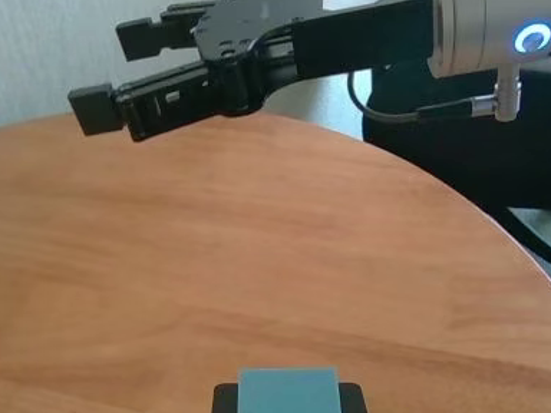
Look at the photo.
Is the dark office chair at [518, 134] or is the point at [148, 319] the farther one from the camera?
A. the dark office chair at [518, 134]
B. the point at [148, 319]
A. the dark office chair at [518, 134]
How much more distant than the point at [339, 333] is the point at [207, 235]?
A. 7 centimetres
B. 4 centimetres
A. 7 centimetres
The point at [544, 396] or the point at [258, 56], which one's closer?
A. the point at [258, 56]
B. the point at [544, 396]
A. the point at [258, 56]
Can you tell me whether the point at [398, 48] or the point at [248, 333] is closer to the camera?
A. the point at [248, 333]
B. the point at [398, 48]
B. the point at [398, 48]
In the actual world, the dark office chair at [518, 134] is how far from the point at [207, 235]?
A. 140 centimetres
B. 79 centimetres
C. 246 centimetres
B. 79 centimetres
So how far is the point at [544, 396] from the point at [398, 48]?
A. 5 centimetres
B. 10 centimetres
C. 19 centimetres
C. 19 centimetres
